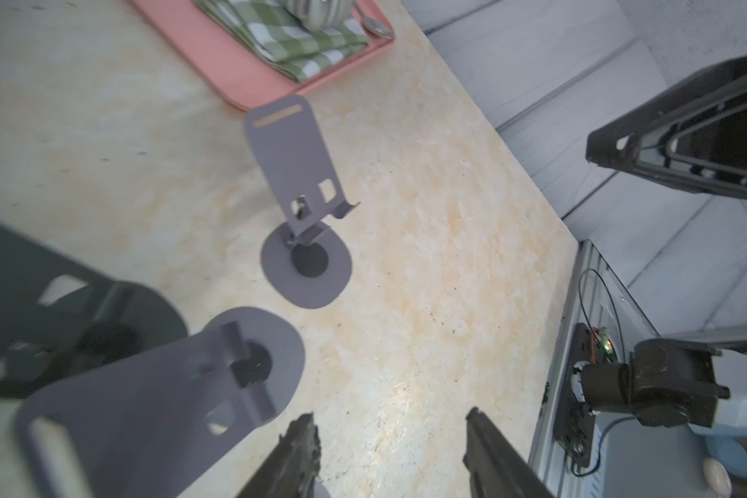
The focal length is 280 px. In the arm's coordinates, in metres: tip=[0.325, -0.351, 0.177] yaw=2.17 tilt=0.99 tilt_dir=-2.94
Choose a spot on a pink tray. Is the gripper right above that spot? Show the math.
Pink tray: pixel (247, 81)
Going straight down, the gripper lands at: (283, 406)
Gap right in the image ≈ -0.078 m
Gap up in the image ≈ 0.278 m
Image right, in the arm's axes = (cos(yaw), sin(yaw)) = (cos(2.17), sin(2.17)) = (-0.564, 0.826)
Image up, in the arm's axes = (-sin(yaw), cos(yaw)) = (-0.826, -0.564)
Move = gap right × image right + gap up × image up = -0.078 × (-0.564, 0.826) + 0.278 × (-0.826, -0.564) = (-0.186, -0.221) m
New position = tip + move = (0.325, -0.351) + (-0.186, -0.221) = (0.139, -0.572) m
Length of the move = √((-0.186)² + (-0.221)²) = 0.289 m
Lined up (within 0.02 m)? 0.289 ≥ 0.02, so no
